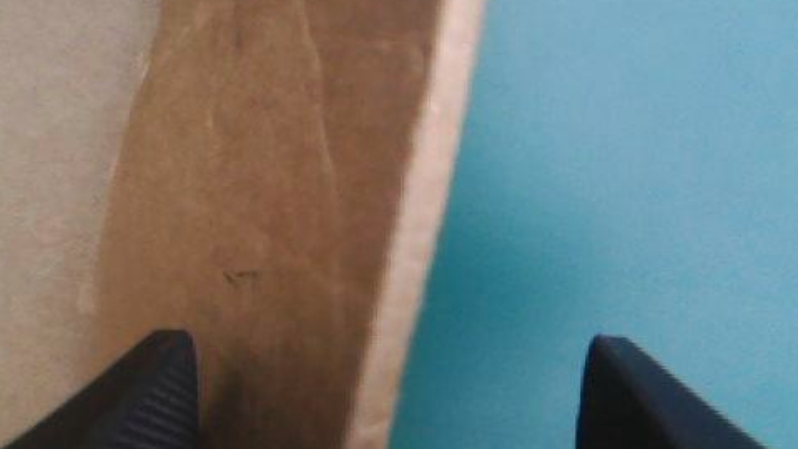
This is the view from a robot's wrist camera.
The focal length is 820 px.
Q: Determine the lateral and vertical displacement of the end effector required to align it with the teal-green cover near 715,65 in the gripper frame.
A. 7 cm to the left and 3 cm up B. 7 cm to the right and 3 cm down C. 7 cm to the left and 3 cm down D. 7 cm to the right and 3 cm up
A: D.
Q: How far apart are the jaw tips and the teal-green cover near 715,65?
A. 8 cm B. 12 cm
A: B.
